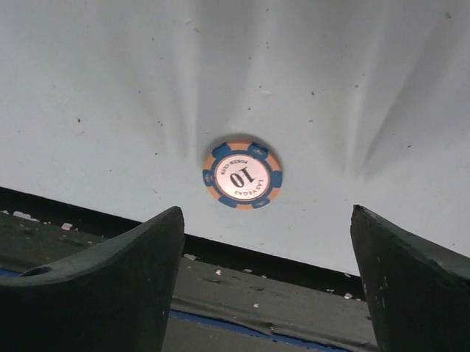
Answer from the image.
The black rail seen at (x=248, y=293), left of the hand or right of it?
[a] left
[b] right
a

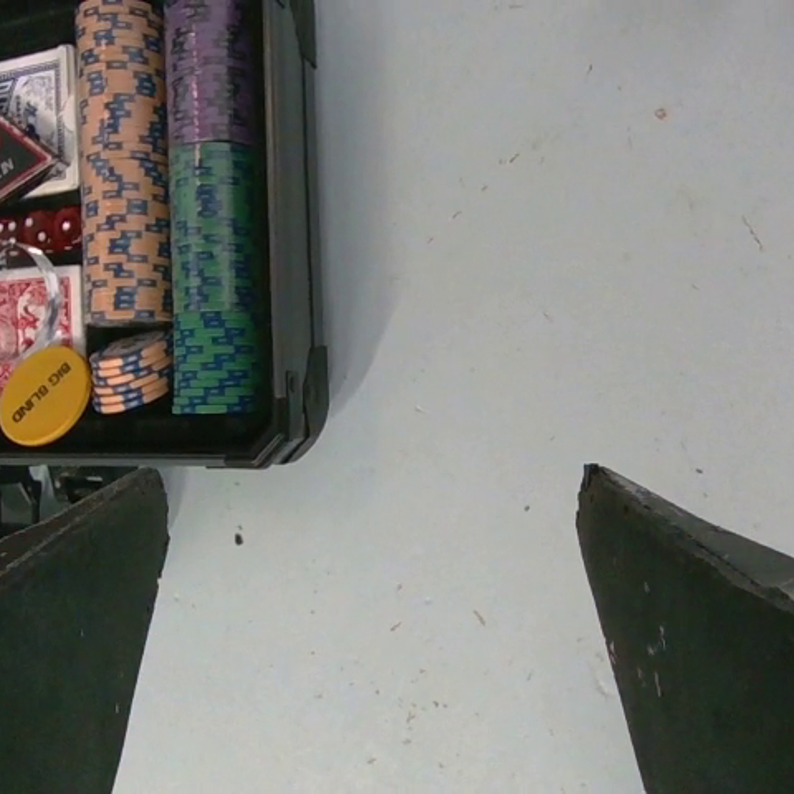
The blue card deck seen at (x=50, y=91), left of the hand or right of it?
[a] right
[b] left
b

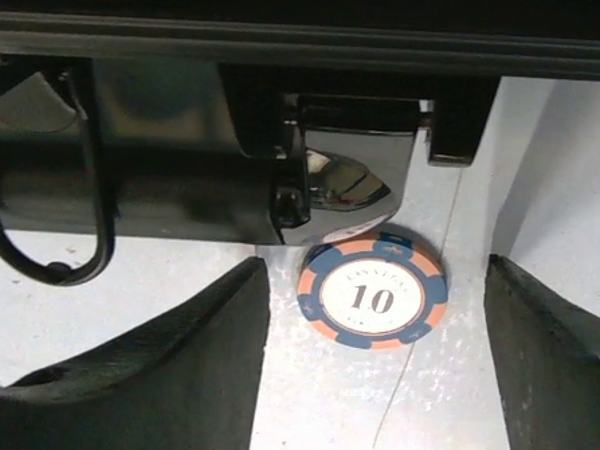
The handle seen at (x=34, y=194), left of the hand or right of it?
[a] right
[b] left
b

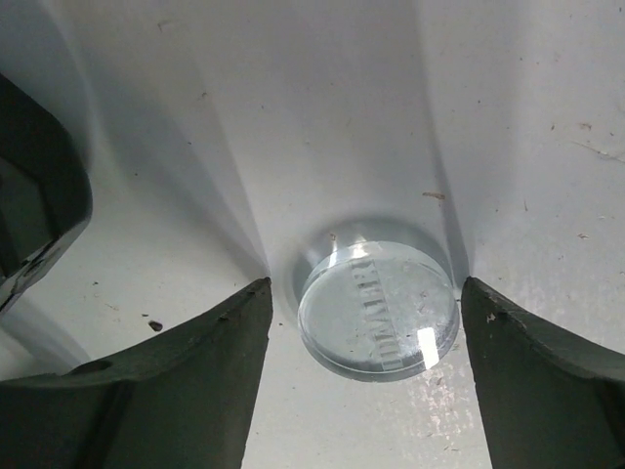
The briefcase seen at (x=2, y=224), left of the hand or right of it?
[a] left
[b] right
a

